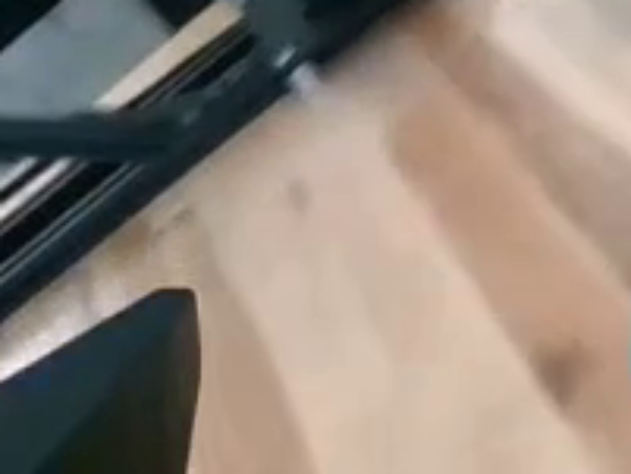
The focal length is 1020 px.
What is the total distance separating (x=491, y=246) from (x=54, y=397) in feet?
1.096

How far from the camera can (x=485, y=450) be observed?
342mm

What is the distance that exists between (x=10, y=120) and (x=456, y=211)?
0.286 m

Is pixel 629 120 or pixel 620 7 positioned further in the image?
pixel 620 7

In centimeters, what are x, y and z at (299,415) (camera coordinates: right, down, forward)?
(-0.5, 7.0, 41.0)

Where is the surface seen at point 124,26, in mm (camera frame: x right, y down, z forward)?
(-183, -203, 971)

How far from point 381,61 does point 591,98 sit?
0.512 feet

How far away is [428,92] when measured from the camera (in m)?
0.497

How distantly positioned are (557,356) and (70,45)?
0.742m

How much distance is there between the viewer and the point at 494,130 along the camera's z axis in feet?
1.461

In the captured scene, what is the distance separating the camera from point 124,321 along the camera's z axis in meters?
0.097

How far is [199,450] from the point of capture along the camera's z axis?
0.435 metres

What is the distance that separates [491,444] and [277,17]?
313 mm

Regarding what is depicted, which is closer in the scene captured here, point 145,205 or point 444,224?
point 444,224

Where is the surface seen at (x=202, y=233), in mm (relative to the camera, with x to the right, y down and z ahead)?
(-60, -3, 549)

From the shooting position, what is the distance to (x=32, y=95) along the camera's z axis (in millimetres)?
922

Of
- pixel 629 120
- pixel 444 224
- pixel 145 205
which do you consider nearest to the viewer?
pixel 629 120

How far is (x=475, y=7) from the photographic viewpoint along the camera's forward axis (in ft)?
1.702

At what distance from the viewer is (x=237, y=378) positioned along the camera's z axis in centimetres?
45.0

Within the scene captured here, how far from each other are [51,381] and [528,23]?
0.432 meters

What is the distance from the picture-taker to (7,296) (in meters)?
0.627

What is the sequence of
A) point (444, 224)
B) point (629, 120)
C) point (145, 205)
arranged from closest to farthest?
point (629, 120), point (444, 224), point (145, 205)
